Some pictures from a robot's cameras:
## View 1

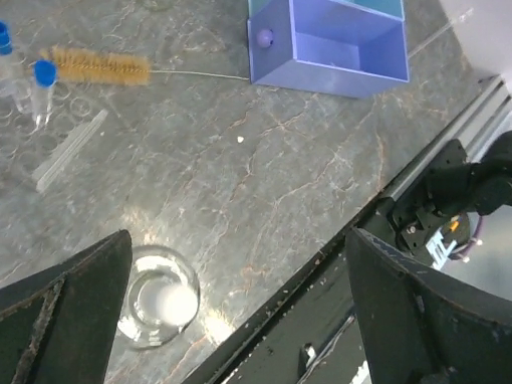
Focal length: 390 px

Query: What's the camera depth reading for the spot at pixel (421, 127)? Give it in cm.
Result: 56.6 centimeters.
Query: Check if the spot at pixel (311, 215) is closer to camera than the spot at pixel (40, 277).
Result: No.
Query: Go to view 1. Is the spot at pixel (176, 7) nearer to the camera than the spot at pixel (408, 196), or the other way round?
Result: The spot at pixel (176, 7).
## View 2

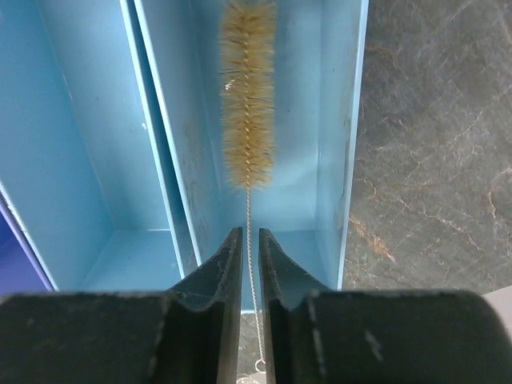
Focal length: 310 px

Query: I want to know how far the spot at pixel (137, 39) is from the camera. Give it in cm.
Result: 10.4 centimeters.
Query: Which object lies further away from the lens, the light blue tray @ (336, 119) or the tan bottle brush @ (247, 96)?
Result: The tan bottle brush.
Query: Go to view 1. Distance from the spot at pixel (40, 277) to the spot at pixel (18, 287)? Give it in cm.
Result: 0.7 centimeters.
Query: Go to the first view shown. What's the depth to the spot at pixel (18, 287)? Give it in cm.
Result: 9.1 centimeters.
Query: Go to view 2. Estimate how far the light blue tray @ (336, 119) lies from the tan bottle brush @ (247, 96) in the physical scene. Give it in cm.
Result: 5.4 centimeters.
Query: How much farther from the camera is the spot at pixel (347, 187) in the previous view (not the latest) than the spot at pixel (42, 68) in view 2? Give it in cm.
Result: 31.6 centimeters.
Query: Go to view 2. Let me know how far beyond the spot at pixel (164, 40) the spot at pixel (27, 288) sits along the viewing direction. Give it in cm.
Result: 6.8 centimeters.
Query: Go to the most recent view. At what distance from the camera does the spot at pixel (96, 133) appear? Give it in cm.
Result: 19.2 centimeters.
